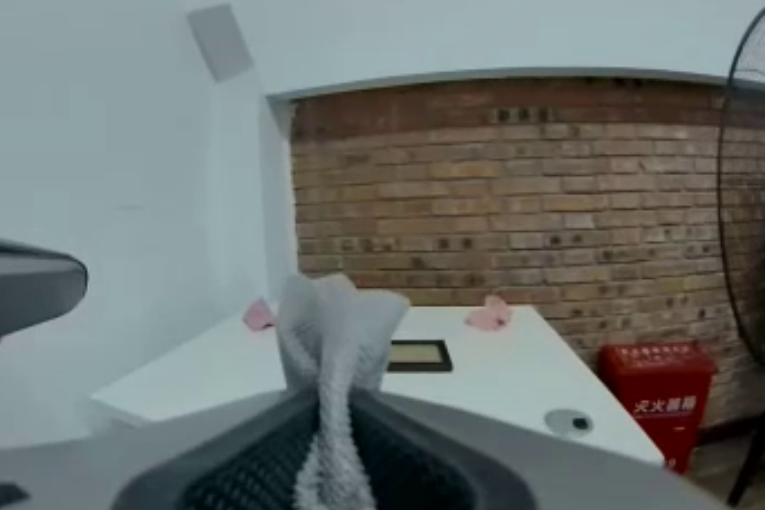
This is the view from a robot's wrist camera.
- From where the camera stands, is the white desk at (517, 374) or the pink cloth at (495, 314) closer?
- It looks like the white desk is nearer.
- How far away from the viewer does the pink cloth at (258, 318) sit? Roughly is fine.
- Approximately 79cm.
